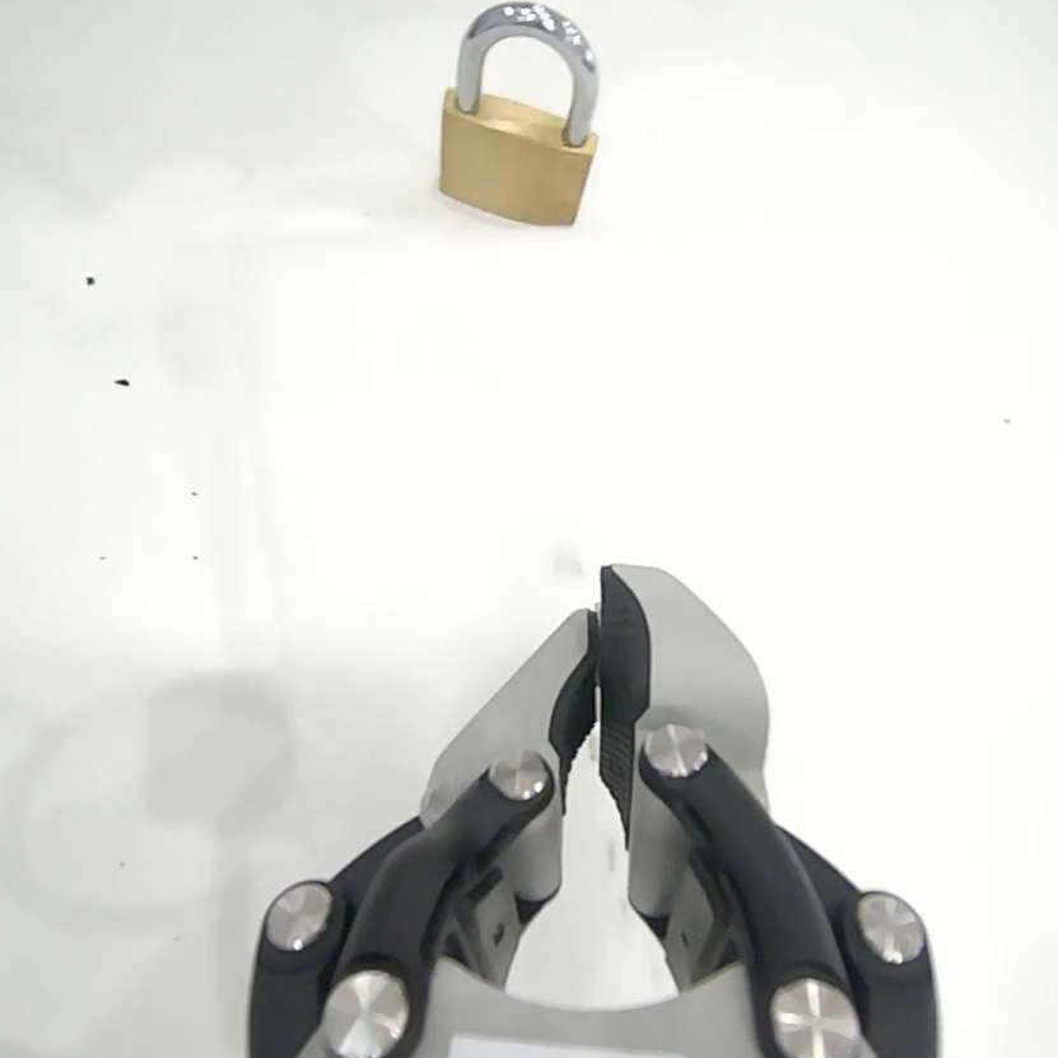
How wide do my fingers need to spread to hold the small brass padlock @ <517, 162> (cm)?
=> 4.1 centimeters
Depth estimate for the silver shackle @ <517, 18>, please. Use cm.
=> 14.3 centimeters
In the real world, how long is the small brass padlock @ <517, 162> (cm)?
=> 5.9 centimeters
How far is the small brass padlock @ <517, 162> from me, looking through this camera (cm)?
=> 17.8 centimeters
